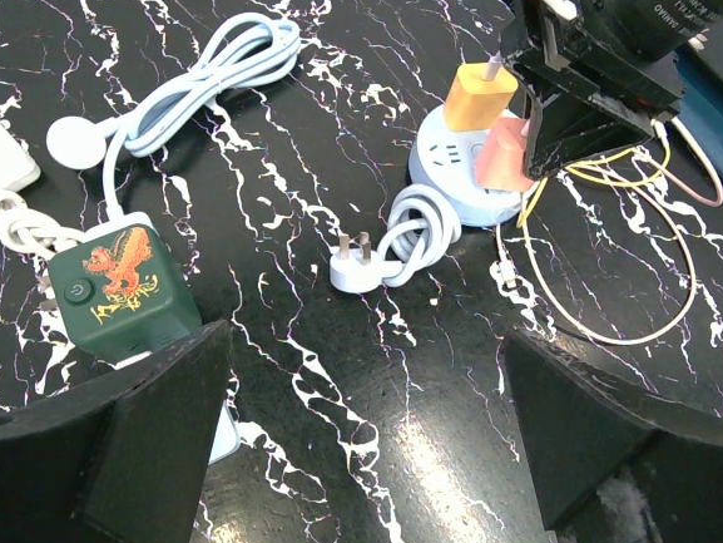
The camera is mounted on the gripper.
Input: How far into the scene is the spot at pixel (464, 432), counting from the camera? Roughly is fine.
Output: 323 millimeters
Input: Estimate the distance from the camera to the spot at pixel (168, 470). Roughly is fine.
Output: 103 millimeters
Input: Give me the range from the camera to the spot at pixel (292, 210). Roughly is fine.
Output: 377 millimeters
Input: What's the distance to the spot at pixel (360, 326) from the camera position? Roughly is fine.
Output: 345 millimeters
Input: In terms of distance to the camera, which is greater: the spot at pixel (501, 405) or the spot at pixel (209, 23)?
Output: the spot at pixel (209, 23)
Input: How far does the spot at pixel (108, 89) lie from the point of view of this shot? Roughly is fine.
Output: 407 millimeters
